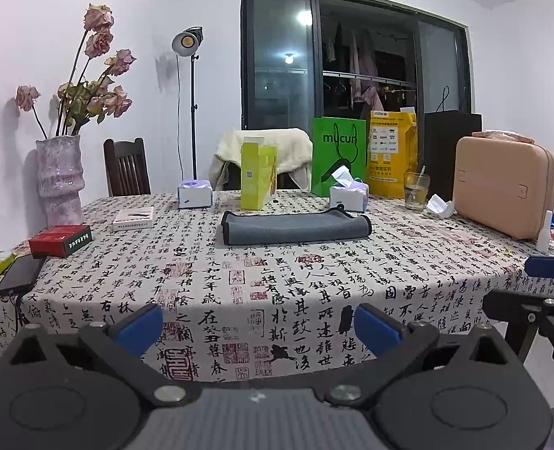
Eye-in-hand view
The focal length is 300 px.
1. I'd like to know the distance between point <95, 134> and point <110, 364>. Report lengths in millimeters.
Approx. 1204mm.
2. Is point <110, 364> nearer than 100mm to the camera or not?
Yes.
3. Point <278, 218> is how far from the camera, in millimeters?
Approx. 652mm.
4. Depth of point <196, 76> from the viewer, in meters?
Approx. 2.074m.
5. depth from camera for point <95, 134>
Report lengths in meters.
Approx. 0.988m.
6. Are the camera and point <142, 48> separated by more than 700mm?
Yes.
